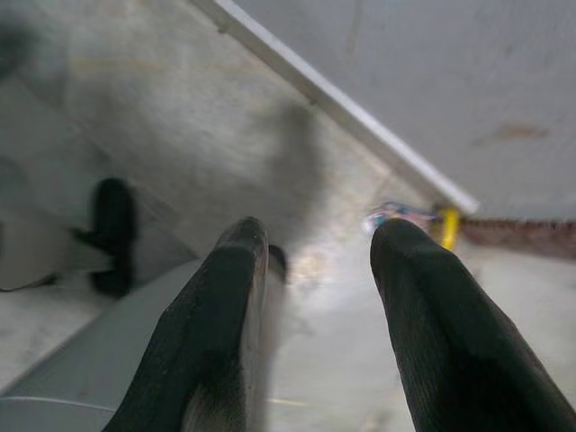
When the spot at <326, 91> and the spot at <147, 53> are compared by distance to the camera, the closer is the spot at <326, 91>.
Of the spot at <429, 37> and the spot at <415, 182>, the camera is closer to the spot at <429, 37>.
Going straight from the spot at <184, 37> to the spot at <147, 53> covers 6.9 centimetres.
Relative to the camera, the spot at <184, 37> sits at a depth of 61.9 centimetres.
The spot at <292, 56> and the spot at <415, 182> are 27.4 centimetres apart.
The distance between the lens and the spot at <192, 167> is 62.8 centimetres.
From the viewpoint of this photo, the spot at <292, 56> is 52.5 centimetres away.
